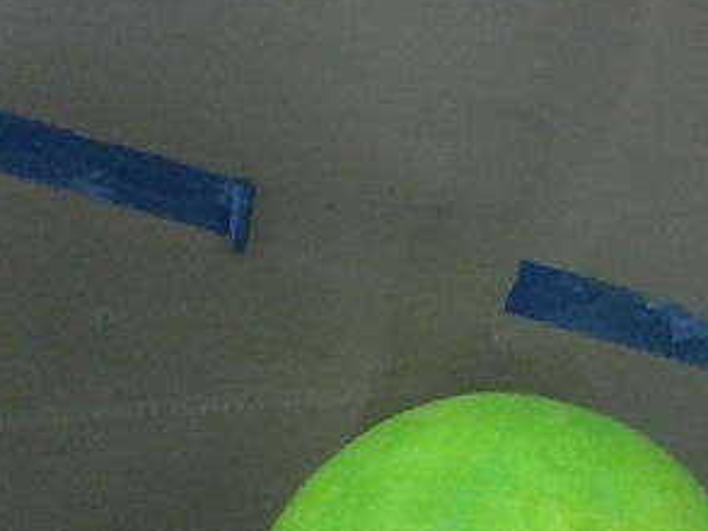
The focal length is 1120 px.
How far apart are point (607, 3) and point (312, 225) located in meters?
0.062

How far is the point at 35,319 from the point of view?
198 millimetres

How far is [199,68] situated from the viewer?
0.187 m

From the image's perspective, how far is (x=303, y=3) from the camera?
184 mm

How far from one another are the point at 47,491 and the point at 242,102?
0.077 metres

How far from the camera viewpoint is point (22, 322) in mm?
198

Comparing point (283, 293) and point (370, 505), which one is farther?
point (283, 293)

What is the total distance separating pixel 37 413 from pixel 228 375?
0.033 metres

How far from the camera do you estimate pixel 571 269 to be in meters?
0.193

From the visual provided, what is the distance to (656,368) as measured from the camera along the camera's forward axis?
19.7 cm

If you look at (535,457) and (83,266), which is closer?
(535,457)

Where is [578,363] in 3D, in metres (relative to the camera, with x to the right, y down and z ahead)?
(0.040, 0.017, 0.197)

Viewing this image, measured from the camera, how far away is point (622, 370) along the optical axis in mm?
197

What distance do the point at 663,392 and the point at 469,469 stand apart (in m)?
0.047

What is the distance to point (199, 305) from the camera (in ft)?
0.645

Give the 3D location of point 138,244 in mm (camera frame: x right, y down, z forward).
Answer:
(-36, -4, 195)

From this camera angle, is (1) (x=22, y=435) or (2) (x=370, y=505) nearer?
(2) (x=370, y=505)

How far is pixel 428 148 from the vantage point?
0.189m

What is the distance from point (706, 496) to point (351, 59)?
0.309 feet

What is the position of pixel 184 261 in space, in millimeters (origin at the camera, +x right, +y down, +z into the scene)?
(-29, -1, 195)
